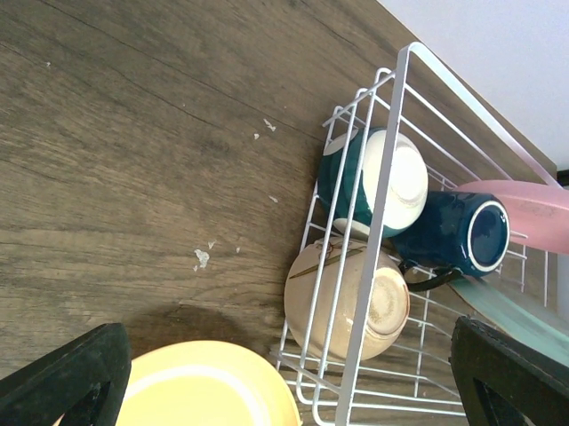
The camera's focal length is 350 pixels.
[request] Which half of the photo, right or left, would you crop off to get rid of the part of the peach-pink plate at (536, 206)?
[reply] Right
[request] If this photo were flipped top-to-bottom, on which side of centre would the dark mug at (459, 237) be: right or left?
[reply] Right
[request] If the right half of the photo were blacked out, could you still see the dark mug?
[reply] No
